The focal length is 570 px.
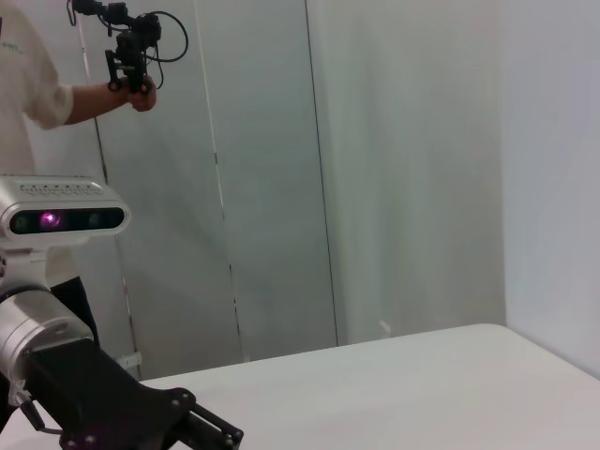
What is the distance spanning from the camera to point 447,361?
687 mm

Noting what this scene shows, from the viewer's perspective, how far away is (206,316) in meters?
2.11

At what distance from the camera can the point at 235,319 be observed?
212.3 cm

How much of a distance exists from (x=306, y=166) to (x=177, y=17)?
2.132ft

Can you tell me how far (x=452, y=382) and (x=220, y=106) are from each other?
151.1 cm

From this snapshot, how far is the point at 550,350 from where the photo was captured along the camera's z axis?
702 mm

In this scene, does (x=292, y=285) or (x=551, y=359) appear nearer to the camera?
(x=551, y=359)

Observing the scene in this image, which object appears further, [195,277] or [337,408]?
[195,277]

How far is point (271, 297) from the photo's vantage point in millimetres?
2137

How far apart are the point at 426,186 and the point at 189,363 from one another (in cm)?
126.3

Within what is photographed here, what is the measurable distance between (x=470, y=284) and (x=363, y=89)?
2.115 feet

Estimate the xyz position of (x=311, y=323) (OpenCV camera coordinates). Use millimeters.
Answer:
(21, 377, 2191)

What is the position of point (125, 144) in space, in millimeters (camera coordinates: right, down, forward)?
(-610, -275, 1921)

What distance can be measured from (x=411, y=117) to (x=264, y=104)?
0.80 metres

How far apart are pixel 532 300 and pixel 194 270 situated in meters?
1.51

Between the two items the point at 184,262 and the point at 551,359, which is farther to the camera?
the point at 184,262

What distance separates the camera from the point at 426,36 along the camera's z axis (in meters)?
1.17

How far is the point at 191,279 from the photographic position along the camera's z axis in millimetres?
2066

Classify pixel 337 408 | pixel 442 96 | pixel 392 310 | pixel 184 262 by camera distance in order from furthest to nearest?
pixel 184 262 > pixel 392 310 > pixel 442 96 > pixel 337 408

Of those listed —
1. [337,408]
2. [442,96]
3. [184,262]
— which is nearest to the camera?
[337,408]

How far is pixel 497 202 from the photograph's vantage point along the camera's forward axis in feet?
3.35

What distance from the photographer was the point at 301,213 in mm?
2076

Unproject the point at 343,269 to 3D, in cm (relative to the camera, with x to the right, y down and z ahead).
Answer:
(13.1, 15.2, 199.9)
